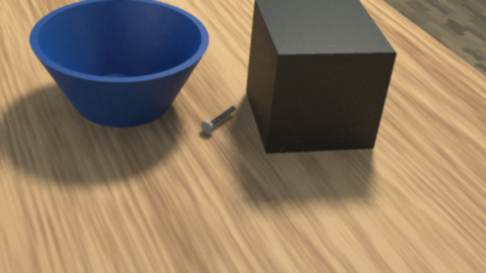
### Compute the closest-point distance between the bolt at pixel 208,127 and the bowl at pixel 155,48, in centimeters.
~2.0 cm

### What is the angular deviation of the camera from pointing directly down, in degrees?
~54 deg

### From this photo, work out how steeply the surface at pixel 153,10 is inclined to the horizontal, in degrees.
~65 deg

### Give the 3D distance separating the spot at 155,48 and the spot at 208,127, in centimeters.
~6.5 cm

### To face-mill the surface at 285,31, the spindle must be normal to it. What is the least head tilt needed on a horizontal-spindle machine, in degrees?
~90 deg

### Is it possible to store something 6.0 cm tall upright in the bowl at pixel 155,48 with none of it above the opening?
Nope

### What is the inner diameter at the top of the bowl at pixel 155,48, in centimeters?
~8.3 cm

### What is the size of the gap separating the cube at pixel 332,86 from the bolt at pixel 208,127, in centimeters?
~1.0 cm

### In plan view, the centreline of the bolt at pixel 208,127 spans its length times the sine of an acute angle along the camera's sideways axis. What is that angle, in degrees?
~32 deg

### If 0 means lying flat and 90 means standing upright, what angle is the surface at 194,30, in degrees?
~64 deg

